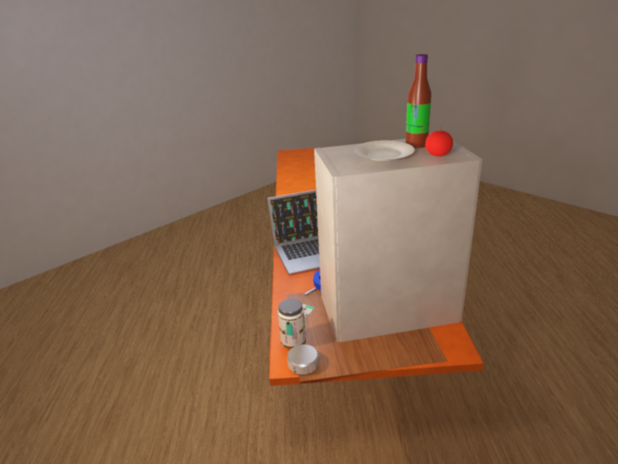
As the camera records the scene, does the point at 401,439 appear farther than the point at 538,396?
No

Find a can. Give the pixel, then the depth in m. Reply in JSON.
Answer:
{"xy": [303, 359], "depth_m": 1.245}

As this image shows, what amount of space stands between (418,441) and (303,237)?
1.085 metres

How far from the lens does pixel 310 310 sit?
1482mm

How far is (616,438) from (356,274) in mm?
1688

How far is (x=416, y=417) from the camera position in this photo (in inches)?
88.26

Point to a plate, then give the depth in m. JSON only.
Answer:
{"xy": [384, 150], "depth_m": 1.249}

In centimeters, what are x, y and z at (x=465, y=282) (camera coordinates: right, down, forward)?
(44.1, 14.3, 133.5)

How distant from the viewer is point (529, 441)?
2.098m

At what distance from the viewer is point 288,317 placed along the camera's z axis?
1.273 m

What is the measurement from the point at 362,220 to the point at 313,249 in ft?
2.077

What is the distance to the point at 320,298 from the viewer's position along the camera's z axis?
5.034 feet

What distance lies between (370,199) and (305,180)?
1.314 m

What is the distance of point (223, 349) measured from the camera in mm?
2723

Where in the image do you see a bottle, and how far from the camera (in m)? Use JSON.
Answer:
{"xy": [419, 105], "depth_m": 1.210}

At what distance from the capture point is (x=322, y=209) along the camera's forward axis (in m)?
1.302

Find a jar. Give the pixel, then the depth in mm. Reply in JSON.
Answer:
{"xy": [291, 323], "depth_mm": 1279}

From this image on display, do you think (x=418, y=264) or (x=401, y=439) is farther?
(x=401, y=439)

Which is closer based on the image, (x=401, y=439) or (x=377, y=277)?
(x=377, y=277)

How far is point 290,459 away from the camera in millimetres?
2078

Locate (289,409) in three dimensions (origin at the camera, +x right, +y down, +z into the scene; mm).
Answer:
(-97, 870, 2321)
